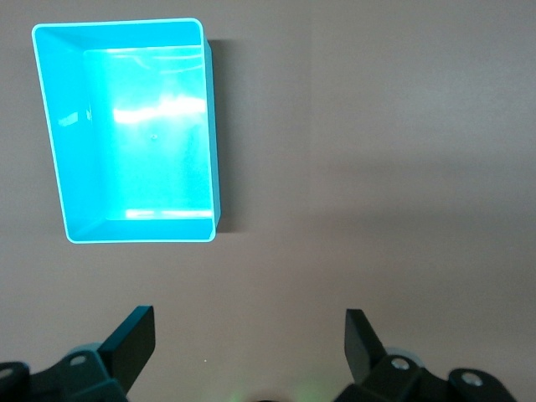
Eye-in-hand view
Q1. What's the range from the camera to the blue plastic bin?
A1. ~56.3 cm

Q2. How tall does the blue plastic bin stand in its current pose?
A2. ~9.2 cm

